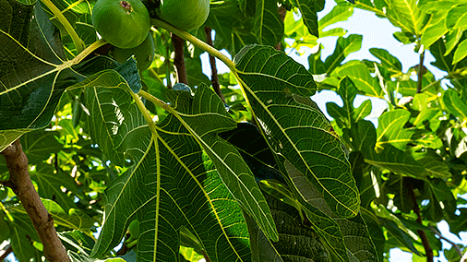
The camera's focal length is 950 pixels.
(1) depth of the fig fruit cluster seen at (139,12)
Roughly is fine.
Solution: 67 cm.
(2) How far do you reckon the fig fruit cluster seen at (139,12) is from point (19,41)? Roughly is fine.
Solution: Close to 9 cm.
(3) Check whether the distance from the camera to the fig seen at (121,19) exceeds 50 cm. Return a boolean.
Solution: True
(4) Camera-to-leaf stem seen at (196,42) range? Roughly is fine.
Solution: 69 cm.
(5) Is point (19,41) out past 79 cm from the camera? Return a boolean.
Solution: False
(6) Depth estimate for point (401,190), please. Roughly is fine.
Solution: 135 cm or so.
